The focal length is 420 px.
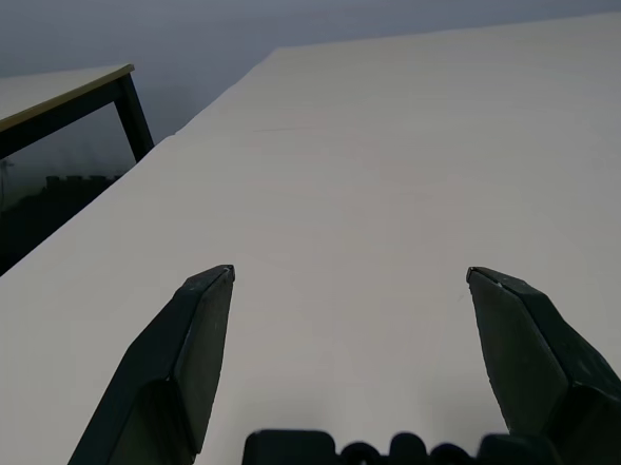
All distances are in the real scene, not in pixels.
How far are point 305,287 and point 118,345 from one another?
0.115 m

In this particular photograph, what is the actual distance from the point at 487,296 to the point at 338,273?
0.547 feet

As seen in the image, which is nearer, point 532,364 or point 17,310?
point 532,364

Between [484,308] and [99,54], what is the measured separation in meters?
1.615

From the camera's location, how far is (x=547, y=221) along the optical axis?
28.5 centimetres

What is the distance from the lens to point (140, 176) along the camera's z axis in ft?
1.448

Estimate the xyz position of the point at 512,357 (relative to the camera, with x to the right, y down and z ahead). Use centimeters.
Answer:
(4.5, 2.8, 9.1)

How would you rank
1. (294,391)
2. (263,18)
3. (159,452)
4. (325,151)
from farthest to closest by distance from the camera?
(263,18)
(325,151)
(294,391)
(159,452)

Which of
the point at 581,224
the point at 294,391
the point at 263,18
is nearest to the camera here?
the point at 294,391

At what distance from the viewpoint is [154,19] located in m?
1.271

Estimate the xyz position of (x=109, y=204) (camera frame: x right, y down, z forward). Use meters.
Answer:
(-0.192, -0.027, 0.396)

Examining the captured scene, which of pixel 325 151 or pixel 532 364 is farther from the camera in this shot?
pixel 325 151

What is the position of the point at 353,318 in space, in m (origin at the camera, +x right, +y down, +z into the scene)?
(0.024, 0.049, 0.234)

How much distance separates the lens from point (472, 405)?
0.602 feet

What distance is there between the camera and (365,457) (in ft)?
0.202

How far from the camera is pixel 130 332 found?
24.9 centimetres

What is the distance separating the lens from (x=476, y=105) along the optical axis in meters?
0.486

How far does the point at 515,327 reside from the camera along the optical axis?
90mm

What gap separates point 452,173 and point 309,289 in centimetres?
18.0

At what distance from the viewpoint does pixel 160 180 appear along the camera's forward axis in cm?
42.4

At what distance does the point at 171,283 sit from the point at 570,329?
250 millimetres

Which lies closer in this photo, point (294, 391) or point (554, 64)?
point (294, 391)

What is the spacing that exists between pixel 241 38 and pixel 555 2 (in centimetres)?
79.4
